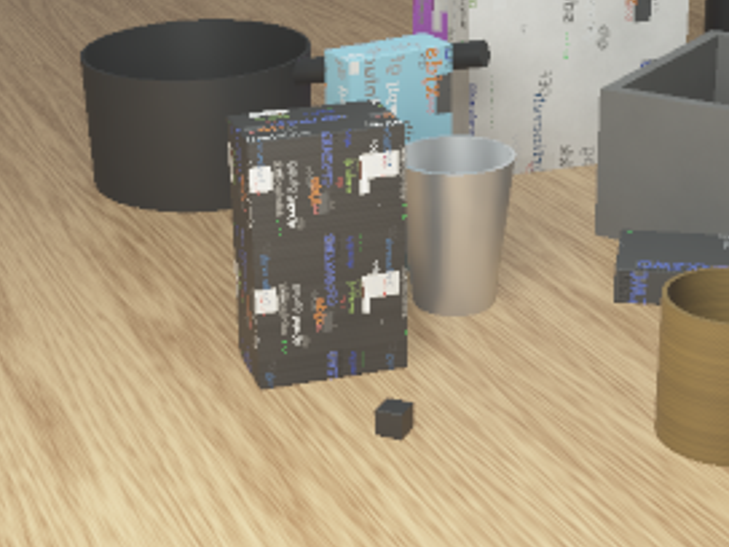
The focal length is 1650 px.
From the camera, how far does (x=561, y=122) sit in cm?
144.2

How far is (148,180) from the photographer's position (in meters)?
1.375

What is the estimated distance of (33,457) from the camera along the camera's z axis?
1.002 metres

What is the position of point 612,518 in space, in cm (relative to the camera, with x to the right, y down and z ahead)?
(13.8, 13.6, 92.8)

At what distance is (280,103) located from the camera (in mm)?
1376

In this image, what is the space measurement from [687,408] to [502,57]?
50.4 cm

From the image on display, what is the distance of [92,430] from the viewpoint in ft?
3.385

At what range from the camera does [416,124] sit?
3.981ft

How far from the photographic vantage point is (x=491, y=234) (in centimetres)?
115.7

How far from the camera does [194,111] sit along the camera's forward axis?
134.2 cm

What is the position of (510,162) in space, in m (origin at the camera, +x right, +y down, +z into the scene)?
(0.101, -0.077, 1.145)

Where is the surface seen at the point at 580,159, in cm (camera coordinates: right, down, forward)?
(18.9, -10.0, 146.1)

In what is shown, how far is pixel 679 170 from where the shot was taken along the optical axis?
1.253 m
